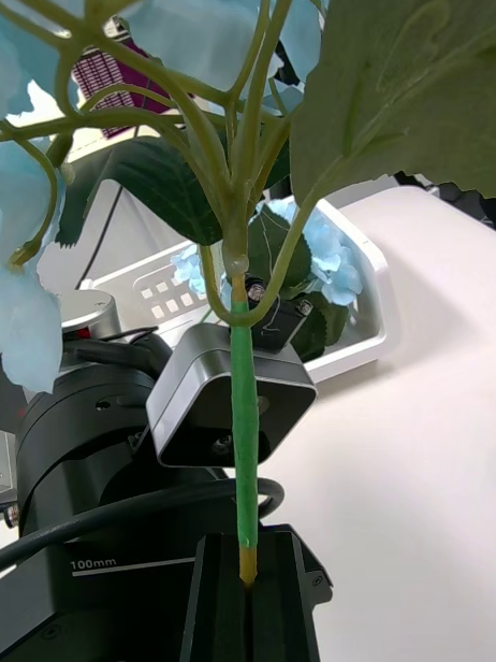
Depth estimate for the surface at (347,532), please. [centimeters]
Approx. 34.8 centimeters.
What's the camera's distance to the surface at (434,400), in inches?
Approx. 16.3 inches.
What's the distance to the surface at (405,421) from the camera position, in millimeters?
Approx. 407 millimeters.
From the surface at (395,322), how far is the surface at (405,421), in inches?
Approx. 4.0 inches.
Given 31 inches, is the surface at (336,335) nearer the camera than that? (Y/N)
Y.
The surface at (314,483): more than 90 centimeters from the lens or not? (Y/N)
N.
